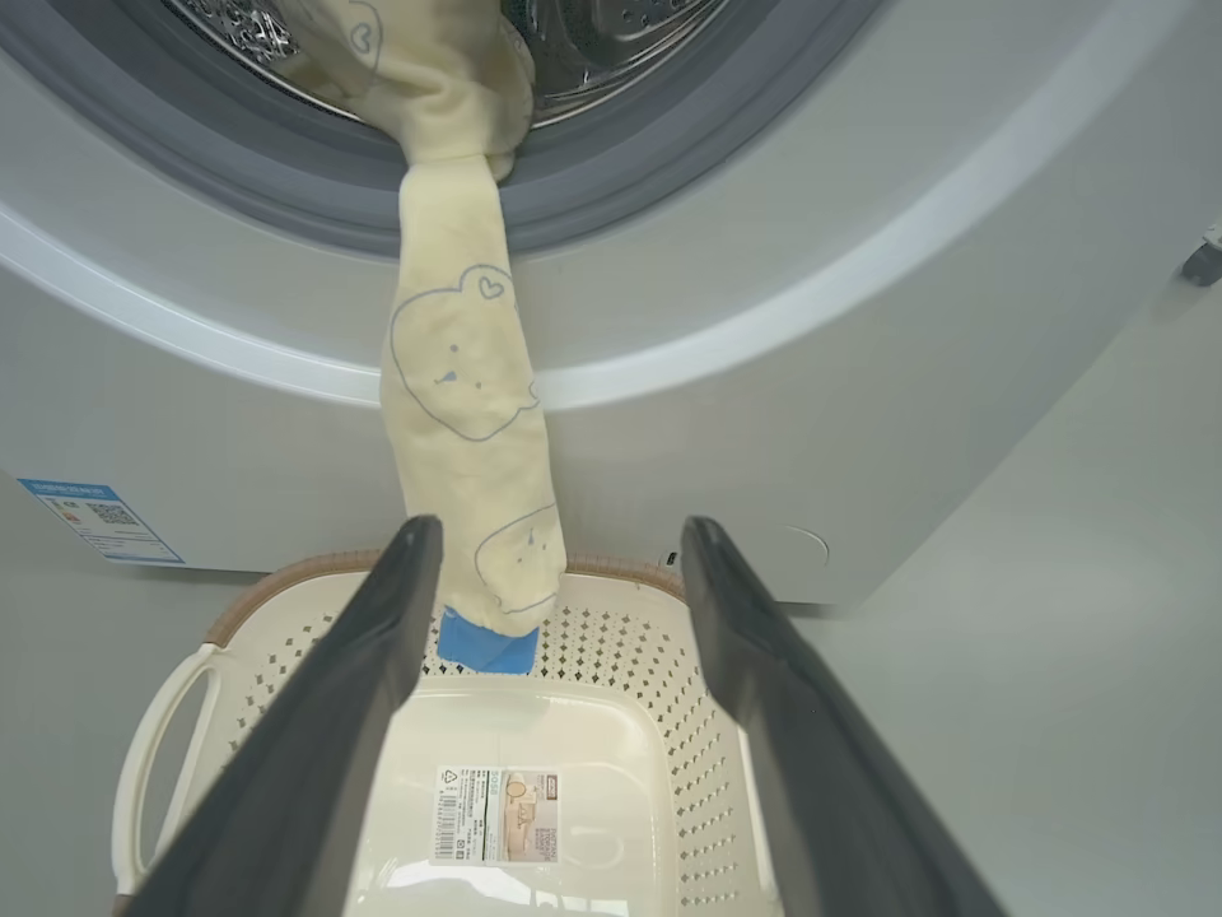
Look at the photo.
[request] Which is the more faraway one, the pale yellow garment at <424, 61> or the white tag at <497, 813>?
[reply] The white tag.
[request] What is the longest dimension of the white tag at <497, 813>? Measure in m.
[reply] 0.077m.
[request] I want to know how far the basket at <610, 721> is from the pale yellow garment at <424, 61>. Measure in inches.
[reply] 15.6in.
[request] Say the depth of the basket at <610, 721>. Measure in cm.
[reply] 42.7cm.
